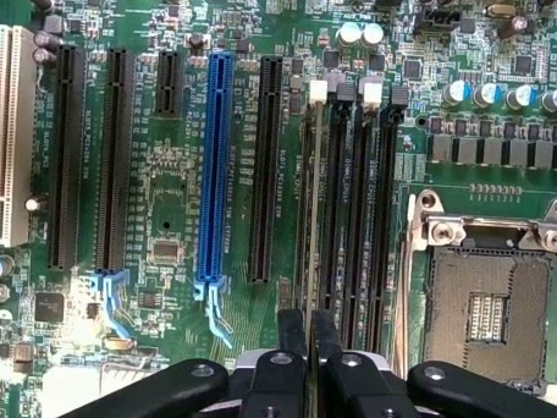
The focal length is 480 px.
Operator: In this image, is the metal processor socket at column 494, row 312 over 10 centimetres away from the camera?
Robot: Yes
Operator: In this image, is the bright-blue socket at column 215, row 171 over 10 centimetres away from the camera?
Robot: Yes
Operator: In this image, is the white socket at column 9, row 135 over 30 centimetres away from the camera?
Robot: No
